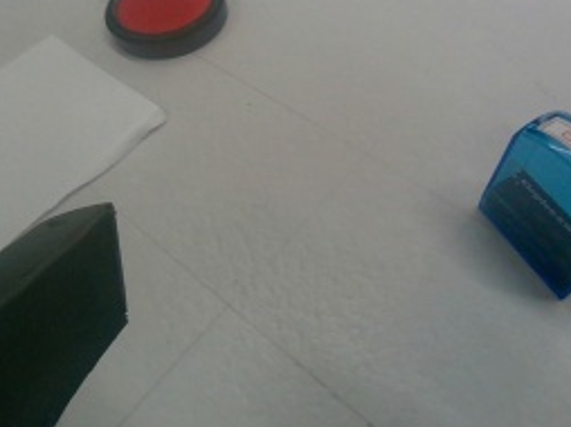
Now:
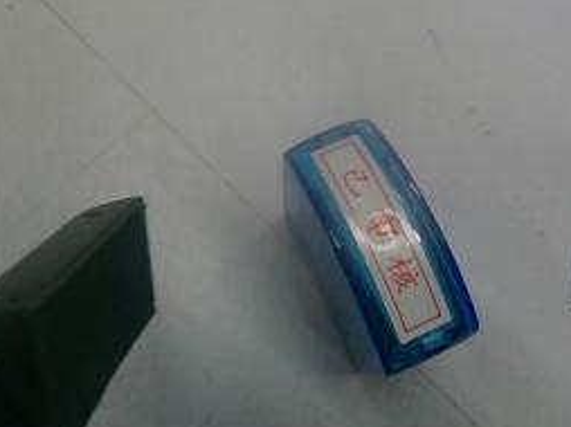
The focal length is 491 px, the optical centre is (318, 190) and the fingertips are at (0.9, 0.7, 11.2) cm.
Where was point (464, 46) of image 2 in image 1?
[562, 88]
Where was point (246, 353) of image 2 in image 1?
[478, 298]
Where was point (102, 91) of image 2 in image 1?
[327, 146]
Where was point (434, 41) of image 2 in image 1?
[542, 89]
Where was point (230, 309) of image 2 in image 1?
[458, 270]
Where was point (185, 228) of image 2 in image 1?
[411, 223]
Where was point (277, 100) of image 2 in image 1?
[447, 137]
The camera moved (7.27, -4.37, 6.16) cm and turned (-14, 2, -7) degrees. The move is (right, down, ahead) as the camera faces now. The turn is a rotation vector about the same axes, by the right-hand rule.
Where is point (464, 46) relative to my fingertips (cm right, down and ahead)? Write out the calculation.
In image 1: (562, 88)
Lens distortion: small
Without the rotation = (562, 88) rotated by (14, -2, 7) degrees = (578, -10)
Parallax in x = 578 - 464 = 114 px
Pixels from centre = 578 - 318 = 260 px
Depth = (focal length * move right - pixels from centre * move ahead) / parallax = (491 * 7.27 - 260 * 6.16) / 114 = (3569.57 - 1601.6) / 114 = 1967.97 / 114 = 17.3 cm
Right of the camera = (x - centre x) * depth / focal length = (464 - 318) * 17.3 / 491 = 5.1 cm
Down from the camera = (y - centre y) * depth / focal length = (46 - 190) * 17.3 / 491 = -5.1 cm
Offset = (right, down, depth) - fingertips = (5.1, -5.1, 17.3) - (0.9, 0.7, 11.2) = (4.2, -5.8, 6.1) cm
Between the fingers? no
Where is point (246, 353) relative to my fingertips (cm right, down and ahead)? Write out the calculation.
In image 1: (478, 298)
Lens distortion: small
Without the rotation = (478, 298) rotated by (14, -2, 7) degrees = (449, 193)
Parallax in x = 449 - 246 = 203 px
Pixels from centre = 449 - 318 = 131 px
Depth = (focal length * move right - pixels from centre * move ahead) / parallax = (491 * 7.27 - 131 * 6.16) / 203 = (3569.57 - 806.96) / 203 = 2762.61 / 203 = 13.6 cm
Right of the camera = (x - centre x) * depth / focal length = (246 - 318) * 13.6 / 491 = -2.0 cm
Down from the camera = (y - centre y) * depth / focal length = (353 - 190) * 13.6 / 491 = 4.5 cm
Offset = (right, down, depth) - fingertips = (-2.0, 4.5, 13.6) - (0.9, 0.7, 11.2) = (-2.9, 3.8, 2.4) cm
Between the fingers? no
